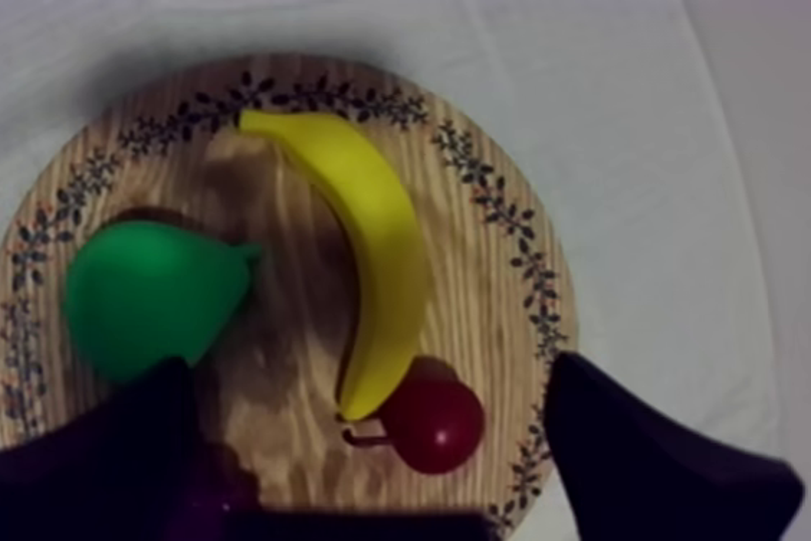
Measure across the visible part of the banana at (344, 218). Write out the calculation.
Actual size ≈ 12.6 cm
Edge pixels: (307, 114), (402, 380)
Size in pixels = √((402 − 307)² + (380 − 114)²) = 282 px
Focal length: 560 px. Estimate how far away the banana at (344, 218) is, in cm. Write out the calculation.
Distance = focal length × actual size ÷ size in pixels = 560 × 12.6 ÷ 282 = 25.0 cm
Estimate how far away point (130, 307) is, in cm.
18.9
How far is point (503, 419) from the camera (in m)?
0.294
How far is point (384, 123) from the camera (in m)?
0.266
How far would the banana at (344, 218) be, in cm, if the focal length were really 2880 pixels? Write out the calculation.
Distance = focal length × actual size ÷ size in pixels = 2880 × 12.6 ÷ 282 = 128.7 cm
